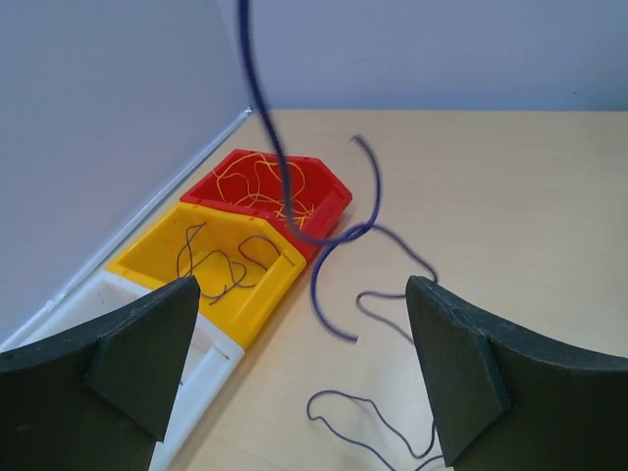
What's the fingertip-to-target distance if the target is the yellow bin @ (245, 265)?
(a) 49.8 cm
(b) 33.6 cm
(b) 33.6 cm
